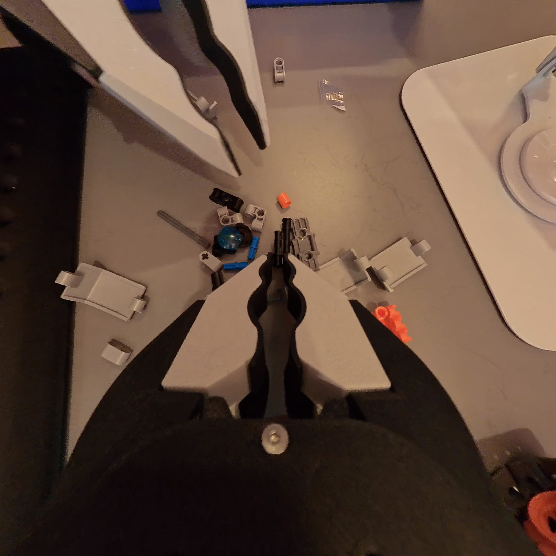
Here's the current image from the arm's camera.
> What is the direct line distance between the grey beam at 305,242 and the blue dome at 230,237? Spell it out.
Fifty-one millimetres
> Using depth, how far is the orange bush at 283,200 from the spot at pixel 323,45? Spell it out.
One hundred forty-seven millimetres
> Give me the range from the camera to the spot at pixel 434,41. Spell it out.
One hundred ninety-six millimetres
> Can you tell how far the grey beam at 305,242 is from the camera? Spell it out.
One hundred sixty-one millimetres
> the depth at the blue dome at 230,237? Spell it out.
One hundred fifty-five millimetres
